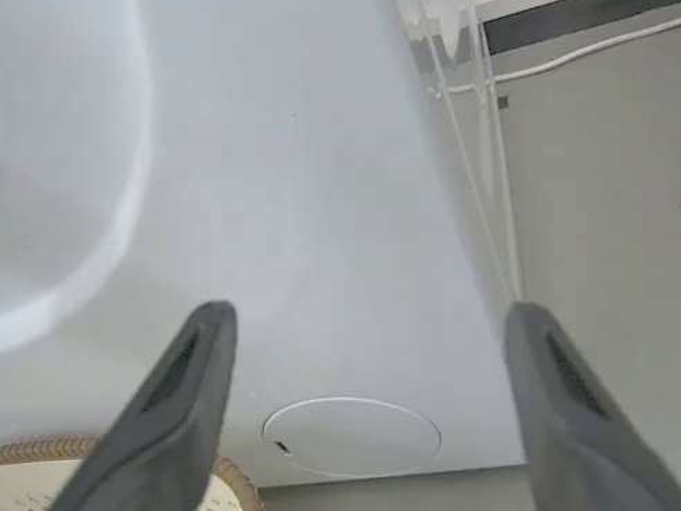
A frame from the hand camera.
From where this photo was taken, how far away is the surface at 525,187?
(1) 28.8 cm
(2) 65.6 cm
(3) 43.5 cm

2

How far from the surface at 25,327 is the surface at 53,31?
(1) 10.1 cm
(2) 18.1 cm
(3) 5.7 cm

2

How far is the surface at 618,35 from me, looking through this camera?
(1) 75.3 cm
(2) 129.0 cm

1

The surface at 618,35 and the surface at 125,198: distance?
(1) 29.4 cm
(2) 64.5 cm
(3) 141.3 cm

2

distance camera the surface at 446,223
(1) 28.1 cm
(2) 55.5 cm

1

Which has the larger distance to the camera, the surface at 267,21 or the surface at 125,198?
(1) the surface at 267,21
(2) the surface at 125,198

2

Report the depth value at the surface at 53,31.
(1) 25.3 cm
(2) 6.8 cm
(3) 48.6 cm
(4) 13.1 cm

1

